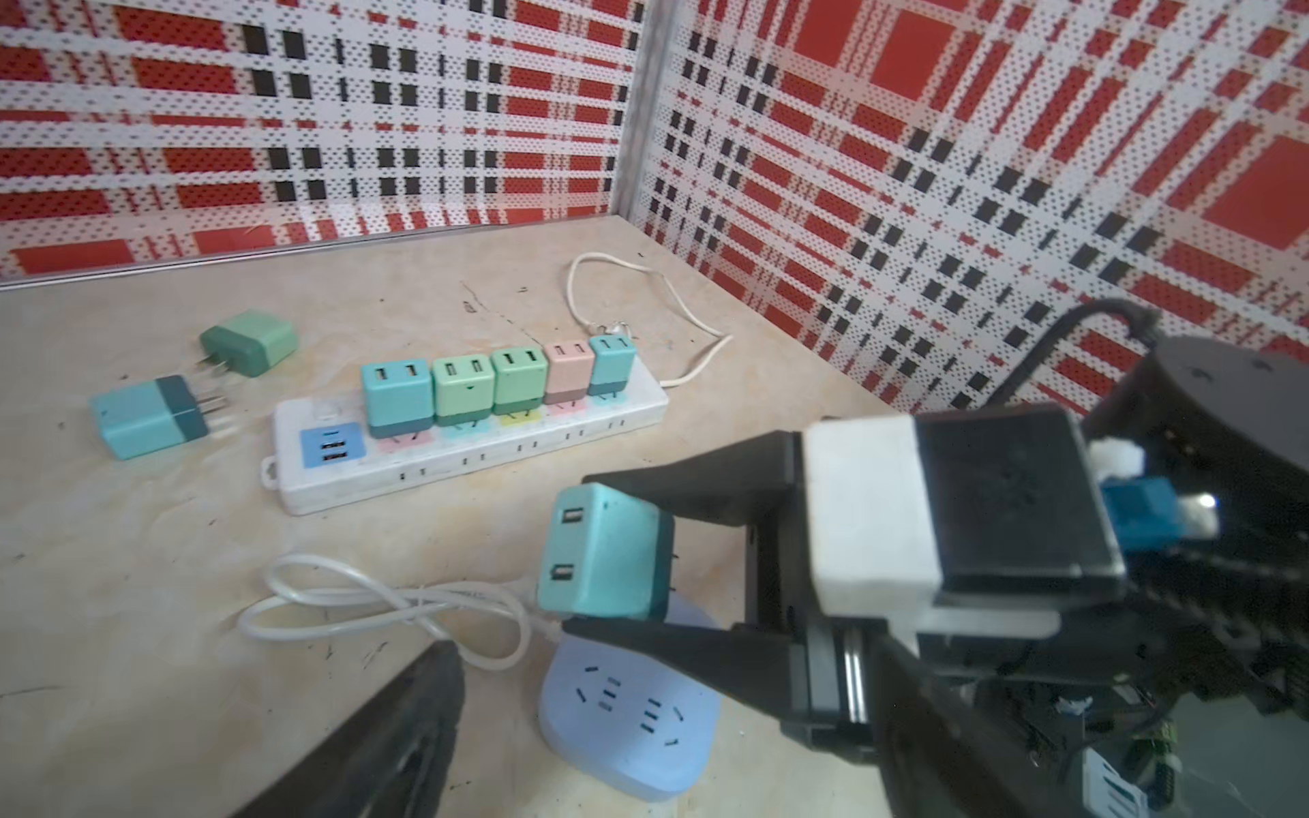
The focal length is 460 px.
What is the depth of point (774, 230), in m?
0.720
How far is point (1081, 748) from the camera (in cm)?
33.6
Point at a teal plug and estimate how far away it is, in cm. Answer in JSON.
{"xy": [602, 559], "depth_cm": 15.3}
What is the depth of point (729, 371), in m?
0.570
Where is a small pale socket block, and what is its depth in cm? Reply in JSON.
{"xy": [631, 723], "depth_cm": 24.8}
